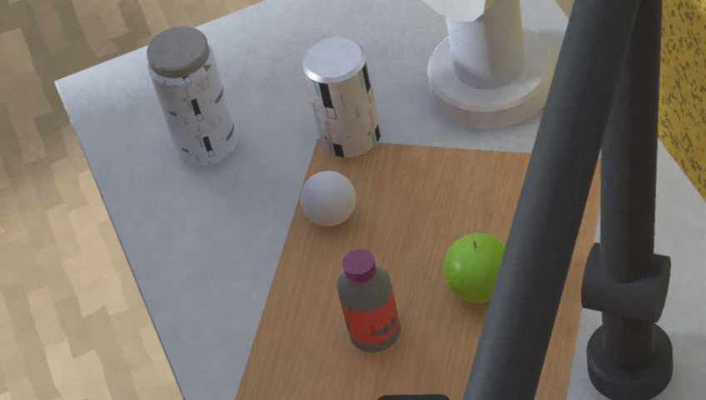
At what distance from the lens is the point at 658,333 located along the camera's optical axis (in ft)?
5.155

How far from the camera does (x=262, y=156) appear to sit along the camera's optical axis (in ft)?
6.034

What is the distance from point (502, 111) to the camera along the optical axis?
179.0 centimetres

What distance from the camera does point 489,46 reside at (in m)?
1.757

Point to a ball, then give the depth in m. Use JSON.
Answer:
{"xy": [328, 198], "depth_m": 1.719}

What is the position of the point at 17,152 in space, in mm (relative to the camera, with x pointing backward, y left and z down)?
(-2859, 563, -79)

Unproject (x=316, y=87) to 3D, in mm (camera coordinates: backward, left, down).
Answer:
(-1742, 37, -114)

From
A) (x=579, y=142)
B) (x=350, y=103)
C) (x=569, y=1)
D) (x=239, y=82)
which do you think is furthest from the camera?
(x=569, y=1)

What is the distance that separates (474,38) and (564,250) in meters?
0.644

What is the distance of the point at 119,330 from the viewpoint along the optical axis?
2581 millimetres

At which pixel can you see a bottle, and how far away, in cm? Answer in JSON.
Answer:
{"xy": [368, 302], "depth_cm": 159.1}

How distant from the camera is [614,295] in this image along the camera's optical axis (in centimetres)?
146.6

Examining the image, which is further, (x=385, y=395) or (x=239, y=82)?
(x=239, y=82)

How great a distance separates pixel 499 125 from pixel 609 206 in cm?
40.4

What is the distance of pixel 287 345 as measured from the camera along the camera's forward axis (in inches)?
65.73

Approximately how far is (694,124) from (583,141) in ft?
3.535

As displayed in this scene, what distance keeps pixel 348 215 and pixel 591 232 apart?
9.68 inches

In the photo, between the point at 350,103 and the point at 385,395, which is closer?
the point at 385,395

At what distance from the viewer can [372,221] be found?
1756 millimetres
